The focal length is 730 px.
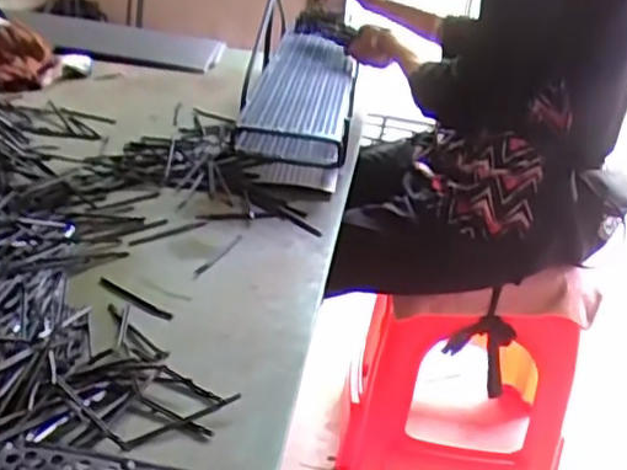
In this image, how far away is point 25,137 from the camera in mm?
1085

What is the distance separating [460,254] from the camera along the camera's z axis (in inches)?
44.85

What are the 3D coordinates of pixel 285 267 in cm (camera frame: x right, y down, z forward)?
(-3.2, 3.7, 82.6)

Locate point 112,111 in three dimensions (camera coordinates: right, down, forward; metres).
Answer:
(-0.387, -0.238, 1.394)

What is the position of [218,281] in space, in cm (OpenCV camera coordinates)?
(-10.6, 5.1, 80.7)

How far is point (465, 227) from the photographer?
3.474ft

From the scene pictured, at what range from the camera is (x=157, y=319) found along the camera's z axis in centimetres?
72.5

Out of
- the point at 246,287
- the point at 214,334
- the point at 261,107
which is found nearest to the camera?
the point at 214,334

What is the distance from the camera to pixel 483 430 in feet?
5.13

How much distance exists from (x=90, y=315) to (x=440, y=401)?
1.11 m

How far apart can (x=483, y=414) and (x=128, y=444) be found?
1.13m

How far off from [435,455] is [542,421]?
7.57 inches

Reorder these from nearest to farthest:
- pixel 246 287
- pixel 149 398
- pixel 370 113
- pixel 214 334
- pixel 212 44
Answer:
pixel 149 398 → pixel 214 334 → pixel 246 287 → pixel 212 44 → pixel 370 113

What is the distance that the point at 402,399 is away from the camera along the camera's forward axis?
4.203 ft

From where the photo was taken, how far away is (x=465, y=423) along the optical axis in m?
1.56

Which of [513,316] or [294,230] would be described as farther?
[513,316]

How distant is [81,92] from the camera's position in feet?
4.55

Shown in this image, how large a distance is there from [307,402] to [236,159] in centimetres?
67.9

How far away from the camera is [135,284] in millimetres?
779

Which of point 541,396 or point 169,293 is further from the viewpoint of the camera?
point 541,396

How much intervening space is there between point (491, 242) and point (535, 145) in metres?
0.16

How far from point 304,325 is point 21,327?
0.890 ft
